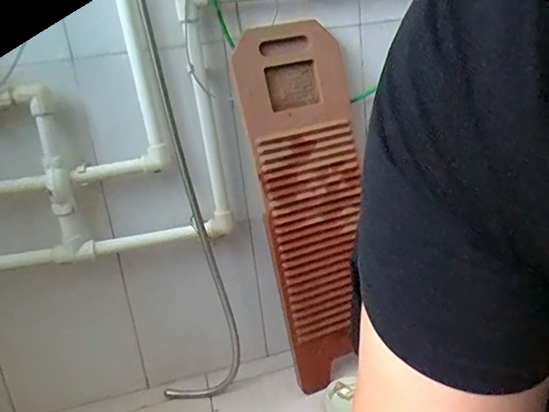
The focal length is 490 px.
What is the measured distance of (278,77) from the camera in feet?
2.67

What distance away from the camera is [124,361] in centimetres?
103.0

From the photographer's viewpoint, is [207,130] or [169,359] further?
[169,359]

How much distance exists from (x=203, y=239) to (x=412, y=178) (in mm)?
618

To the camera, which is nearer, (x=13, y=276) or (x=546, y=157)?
(x=546, y=157)

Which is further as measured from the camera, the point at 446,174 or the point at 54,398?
the point at 54,398

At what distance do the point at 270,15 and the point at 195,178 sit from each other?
29.6 centimetres

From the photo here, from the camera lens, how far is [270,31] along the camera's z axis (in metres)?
0.81

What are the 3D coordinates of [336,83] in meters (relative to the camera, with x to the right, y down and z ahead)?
(0.111, -0.218, 0.870)

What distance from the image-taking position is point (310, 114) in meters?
0.85

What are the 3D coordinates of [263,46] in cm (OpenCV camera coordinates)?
(-1.9, -26.3, 80.5)

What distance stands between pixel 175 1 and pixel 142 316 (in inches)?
23.81

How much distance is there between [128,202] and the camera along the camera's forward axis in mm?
835

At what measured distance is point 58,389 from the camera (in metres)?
0.97

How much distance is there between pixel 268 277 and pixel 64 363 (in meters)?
0.43

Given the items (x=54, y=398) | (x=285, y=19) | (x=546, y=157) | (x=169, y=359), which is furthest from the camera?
(x=169, y=359)

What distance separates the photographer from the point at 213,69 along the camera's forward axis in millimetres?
820

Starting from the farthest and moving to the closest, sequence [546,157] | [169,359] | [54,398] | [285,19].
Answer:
[169,359] > [54,398] > [285,19] > [546,157]

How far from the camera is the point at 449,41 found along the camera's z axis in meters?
0.25

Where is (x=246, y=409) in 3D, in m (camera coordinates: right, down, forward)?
(-0.052, 0.372, 0.892)

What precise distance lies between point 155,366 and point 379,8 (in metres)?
0.87

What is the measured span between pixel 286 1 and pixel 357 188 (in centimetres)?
34.2

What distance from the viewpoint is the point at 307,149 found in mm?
849
